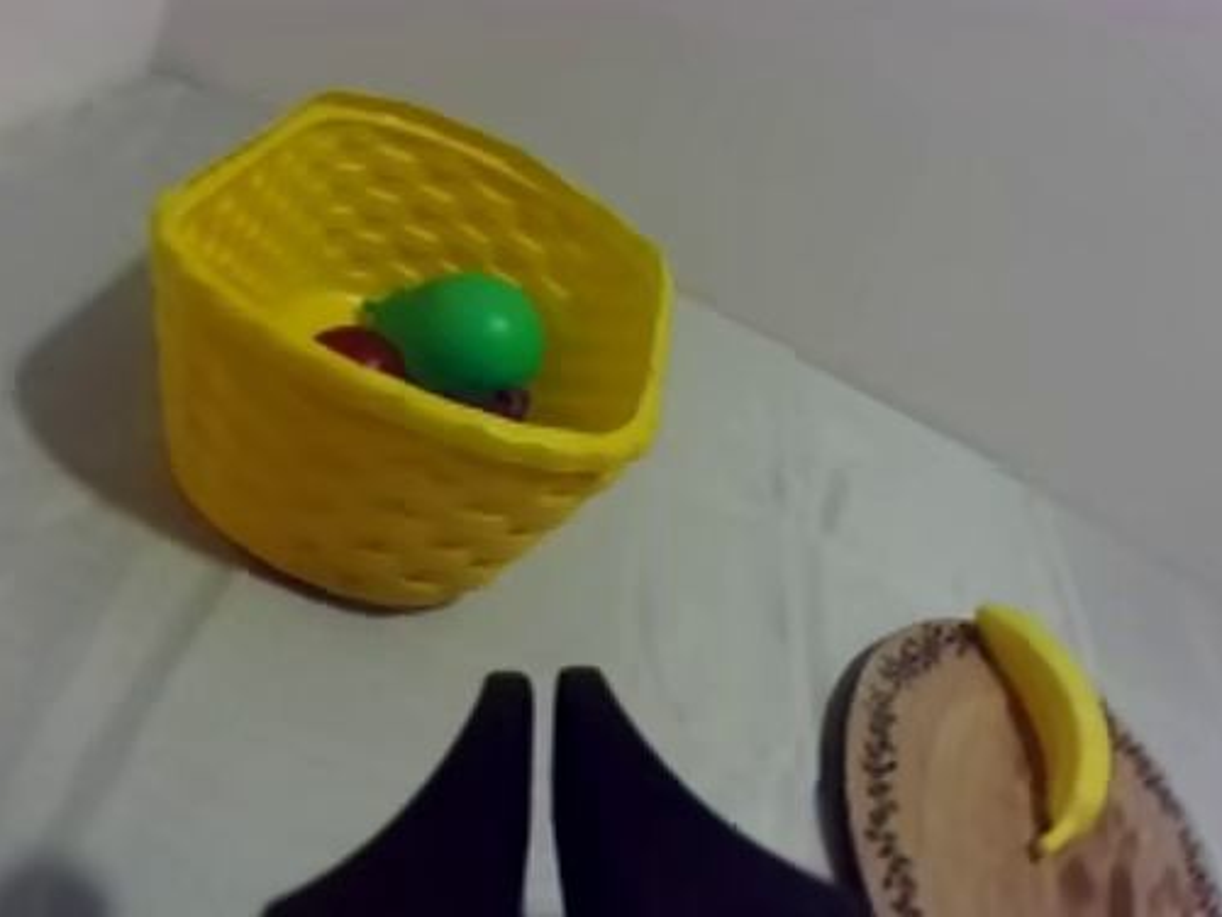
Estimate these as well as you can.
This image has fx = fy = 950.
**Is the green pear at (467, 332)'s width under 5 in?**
Yep

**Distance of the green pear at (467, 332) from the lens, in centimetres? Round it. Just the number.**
41

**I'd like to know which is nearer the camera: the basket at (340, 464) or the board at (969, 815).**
basket

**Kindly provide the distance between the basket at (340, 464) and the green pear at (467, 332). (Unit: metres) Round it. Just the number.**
0.13

